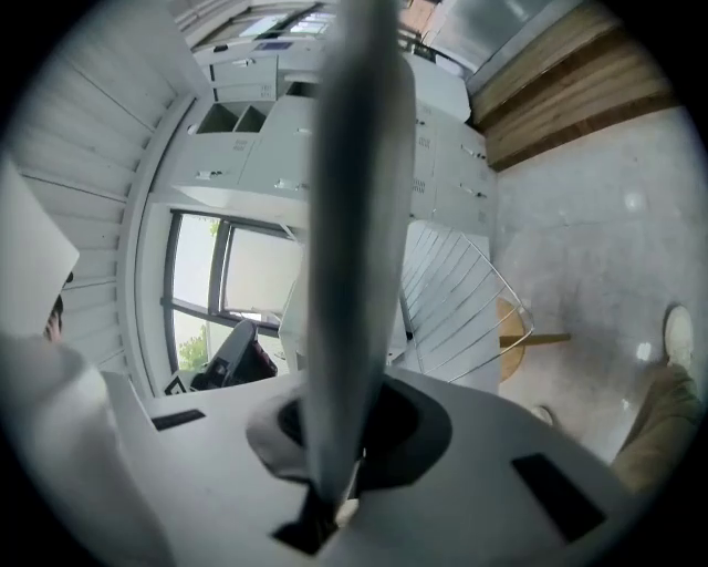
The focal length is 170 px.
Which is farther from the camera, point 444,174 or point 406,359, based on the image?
point 444,174

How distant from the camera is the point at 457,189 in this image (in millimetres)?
756

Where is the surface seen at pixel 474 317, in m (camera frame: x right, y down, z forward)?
(0.186, 0.057, 0.220)

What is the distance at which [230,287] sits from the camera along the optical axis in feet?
4.416

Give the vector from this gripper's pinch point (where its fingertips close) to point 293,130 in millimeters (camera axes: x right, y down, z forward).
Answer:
(-272, -761, 501)

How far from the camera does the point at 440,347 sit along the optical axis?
26.6 centimetres

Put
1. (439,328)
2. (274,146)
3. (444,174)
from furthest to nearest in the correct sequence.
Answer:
(444,174) > (274,146) > (439,328)

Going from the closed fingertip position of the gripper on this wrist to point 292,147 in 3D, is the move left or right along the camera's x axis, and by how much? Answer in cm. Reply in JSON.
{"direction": "left", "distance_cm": 26.5}

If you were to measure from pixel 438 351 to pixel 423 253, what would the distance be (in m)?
0.235

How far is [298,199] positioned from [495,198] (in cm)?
115.4

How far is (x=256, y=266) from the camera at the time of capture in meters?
1.428

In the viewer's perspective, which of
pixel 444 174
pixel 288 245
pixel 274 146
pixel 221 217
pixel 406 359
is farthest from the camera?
pixel 288 245

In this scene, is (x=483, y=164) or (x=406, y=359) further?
(x=483, y=164)

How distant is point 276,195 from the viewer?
0.629 metres

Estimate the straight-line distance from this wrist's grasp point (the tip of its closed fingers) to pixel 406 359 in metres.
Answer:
0.295

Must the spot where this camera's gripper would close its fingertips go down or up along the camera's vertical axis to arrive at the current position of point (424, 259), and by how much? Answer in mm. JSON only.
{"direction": "up", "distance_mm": 102}

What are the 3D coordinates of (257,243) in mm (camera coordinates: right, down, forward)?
(-887, -342, 1411)

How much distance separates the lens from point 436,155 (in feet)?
2.376

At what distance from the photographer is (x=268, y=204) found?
75.6 centimetres

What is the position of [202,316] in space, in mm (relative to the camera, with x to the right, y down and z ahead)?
(-1372, 333, 1210)

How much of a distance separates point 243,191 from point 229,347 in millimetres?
706

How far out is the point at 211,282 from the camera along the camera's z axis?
1.230 metres

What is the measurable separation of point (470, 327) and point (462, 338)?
22mm

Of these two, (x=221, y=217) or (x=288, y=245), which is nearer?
(x=221, y=217)

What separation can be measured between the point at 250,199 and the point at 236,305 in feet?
3.625

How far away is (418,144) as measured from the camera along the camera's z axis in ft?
2.312

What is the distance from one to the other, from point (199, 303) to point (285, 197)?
4.922 feet
